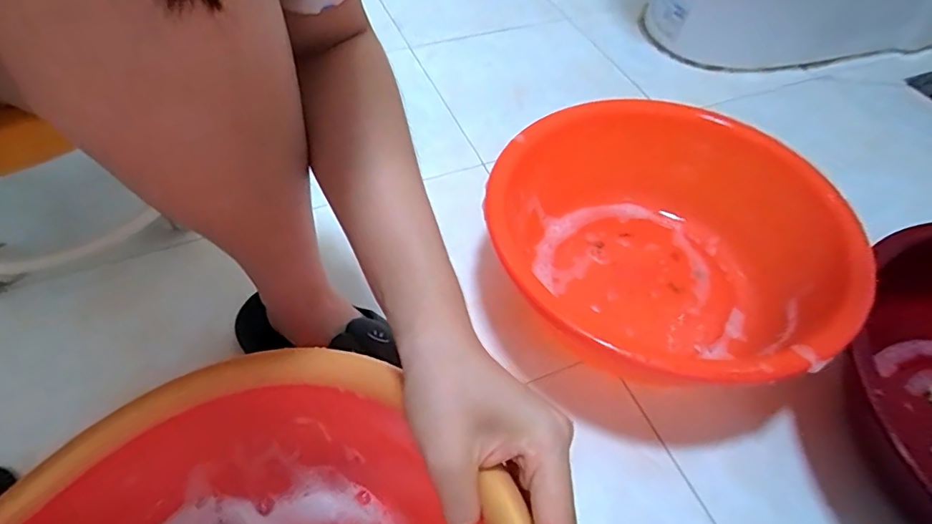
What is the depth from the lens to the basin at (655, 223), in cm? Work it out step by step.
Edge pixels: (487, 178), (872, 305)
True size across the view ≈ 41.7 cm
Size in pixels = √((872 − 487)² + (305 − 178)²) = 405 px
Focal length ≈ 510 px
Distance = focal length × true size / size in pixels = 510 × 41.7 / 405 = 52.5 cm
